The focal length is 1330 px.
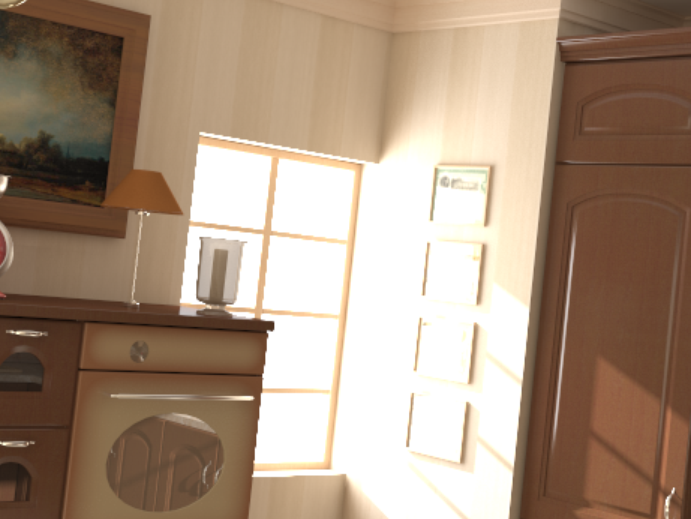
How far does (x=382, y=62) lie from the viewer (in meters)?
4.71

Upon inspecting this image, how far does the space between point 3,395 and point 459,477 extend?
62.4 inches

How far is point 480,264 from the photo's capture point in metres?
4.29

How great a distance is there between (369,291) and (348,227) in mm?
252

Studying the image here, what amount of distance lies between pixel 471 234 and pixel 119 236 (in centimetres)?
114

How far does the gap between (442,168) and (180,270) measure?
3.11 ft

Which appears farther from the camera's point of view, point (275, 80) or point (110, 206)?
point (275, 80)

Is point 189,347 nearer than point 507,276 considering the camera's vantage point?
Yes

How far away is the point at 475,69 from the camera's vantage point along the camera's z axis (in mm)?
4398

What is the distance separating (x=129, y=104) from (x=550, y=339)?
4.83 feet

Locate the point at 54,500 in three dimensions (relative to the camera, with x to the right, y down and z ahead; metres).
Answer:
(-0.74, 0.61, 3.46)

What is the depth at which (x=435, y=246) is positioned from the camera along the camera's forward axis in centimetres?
447

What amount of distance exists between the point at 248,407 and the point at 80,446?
53 centimetres

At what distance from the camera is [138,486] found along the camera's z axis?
3615 millimetres

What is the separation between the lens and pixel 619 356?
12.8 feet

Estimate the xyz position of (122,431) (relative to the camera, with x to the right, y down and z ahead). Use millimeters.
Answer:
(-589, 452, 3567)

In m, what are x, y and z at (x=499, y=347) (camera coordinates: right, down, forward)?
(0.49, 0.28, 4.21)

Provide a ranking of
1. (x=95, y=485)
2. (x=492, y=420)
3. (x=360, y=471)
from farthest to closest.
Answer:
1. (x=360, y=471)
2. (x=492, y=420)
3. (x=95, y=485)

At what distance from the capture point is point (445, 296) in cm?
442

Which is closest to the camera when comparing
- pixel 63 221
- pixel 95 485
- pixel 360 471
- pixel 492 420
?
pixel 95 485

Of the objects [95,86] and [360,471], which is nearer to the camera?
[95,86]

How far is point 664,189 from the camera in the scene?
382 centimetres

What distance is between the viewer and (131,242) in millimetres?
4104
